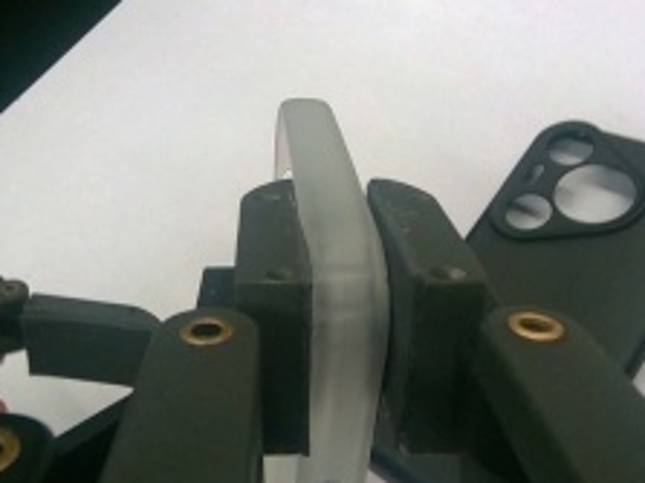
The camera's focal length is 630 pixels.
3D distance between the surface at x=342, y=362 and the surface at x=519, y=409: 2.8cm
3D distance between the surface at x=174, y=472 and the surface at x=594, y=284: 20.6cm
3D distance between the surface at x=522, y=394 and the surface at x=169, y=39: 44.3cm
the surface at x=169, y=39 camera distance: 45.4cm
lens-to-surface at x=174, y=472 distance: 5.3cm
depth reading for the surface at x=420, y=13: 36.9cm
